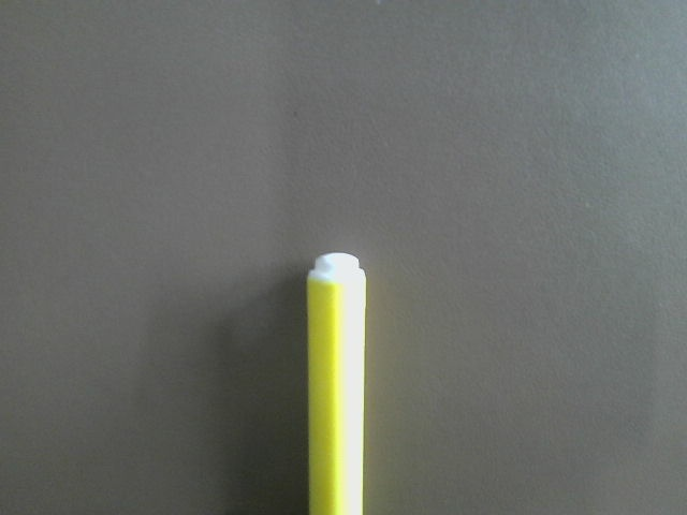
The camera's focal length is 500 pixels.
(1) distance camera the point at (331, 409)
Answer in inches.
Solution: 5.4 in
(2) Could you tell me how far apart the point at (279, 26) and the point at (127, 69) really are? Answer in inches.
Solution: 1.7 in
(3) what is distance between the point at (333, 265) and the point at (542, 115)
Answer in inches.
Solution: 2.9 in
(4) What's the 3D distance the point at (331, 409) to the point at (667, 28)? Answer in inches.
Solution: 5.7 in
